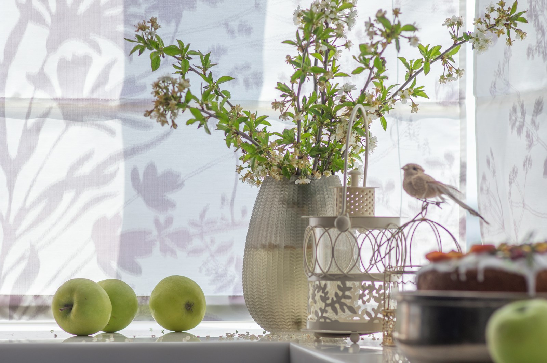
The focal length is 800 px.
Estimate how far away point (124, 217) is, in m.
1.38
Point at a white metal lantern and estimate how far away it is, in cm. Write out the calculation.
Pixel: (351, 258)
Edges: (341, 333), (364, 109)
Span in pixels = √((364 - 341)² + (333 - 109)²) = 225 px
Actual span ≈ 28.4 cm
Distance from the camera = focal length · actual span / span in pixels = 800 · 28.4 / 225 = 101.0 cm
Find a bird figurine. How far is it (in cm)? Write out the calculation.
Pixel: (430, 188)
Edges: (402, 168), (488, 223)
Span in pixels = √((488 - 402)² + (223 - 168)²) = 102 px
Actual span ≈ 12.1 cm
Distance from the camera = focal length · actual span / span in pixels = 800 · 12.1 / 102 = 94.9 cm
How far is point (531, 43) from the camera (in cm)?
125.1
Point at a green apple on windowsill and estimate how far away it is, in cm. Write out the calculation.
Pixel: (81, 307)
Edges: (53, 295), (109, 319)
Span in pixels = √((109 - 53)² + (319 - 295)²) = 61 px
Actual span ≈ 8.3 cm
Distance from the camera = focal length · actual span / span in pixels = 800 · 8.3 / 61 = 108.9 cm
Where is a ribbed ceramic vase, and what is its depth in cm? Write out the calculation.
Pixel: (282, 251)
Edges: (266, 330), (295, 178)
Span in pixels = √((295 - 266)² + (330 - 178)²) = 155 px
Actual span ≈ 21.4 cm
Distance from the camera = focal length · actual span / span in pixels = 800 · 21.4 / 155 = 110.5 cm
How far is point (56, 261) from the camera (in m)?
1.36
